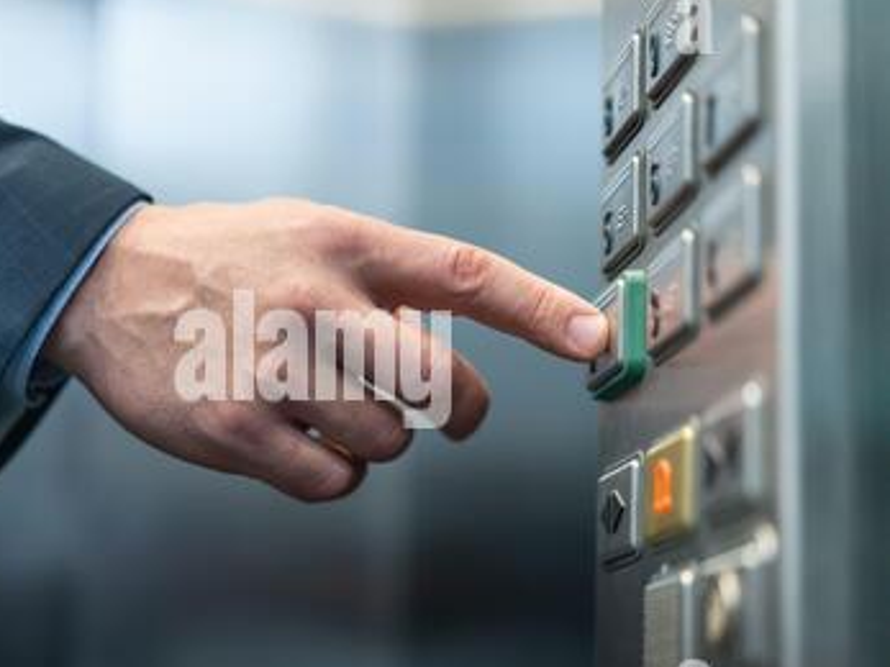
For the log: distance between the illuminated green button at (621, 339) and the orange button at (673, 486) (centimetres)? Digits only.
7.7
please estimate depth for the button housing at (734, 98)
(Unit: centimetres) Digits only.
72.3
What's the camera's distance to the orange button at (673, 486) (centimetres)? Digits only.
76.9
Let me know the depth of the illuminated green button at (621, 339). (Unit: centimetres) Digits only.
82.9
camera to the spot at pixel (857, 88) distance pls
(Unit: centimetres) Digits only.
69.1
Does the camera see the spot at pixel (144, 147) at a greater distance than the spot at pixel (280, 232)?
yes
